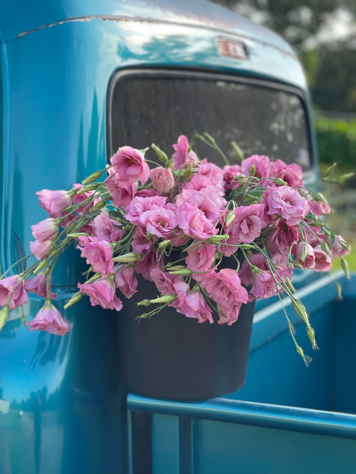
Compare the depth of the black plastic bucket and the dirty window glass. Which is farther?
A) the black plastic bucket B) the dirty window glass
Answer: B) the dirty window glass
Compare the depth of point (172,125) and the unopened flower bud at pixel (128,258). Which is farther?
A) point (172,125) B) the unopened flower bud at pixel (128,258)
Answer: A) point (172,125)
Compare the depth of the truck emblem and the pink lisianthus flower at pixel (244,227). Which is farther?
A) the truck emblem B) the pink lisianthus flower
Answer: A) the truck emblem
What's the camera's distance to point (95,311)?
A) 1.71 m B) 0.81 m
Answer: A) 1.71 m
depth of point (34,98)
A) 2.55 m B) 3.74 m C) 1.18 m D) 1.73 m
Answer: D) 1.73 m
Give me the depth of point (208,358).
A) 1.58 m B) 2.36 m
Answer: A) 1.58 m
Length of the straight line joining the truck emblem at pixel (231,49) and the pink lisianthus flower at pixel (244,227)?
A) 2.60 m B) 1.28 m C) 1.82 m D) 0.90 m
Answer: D) 0.90 m
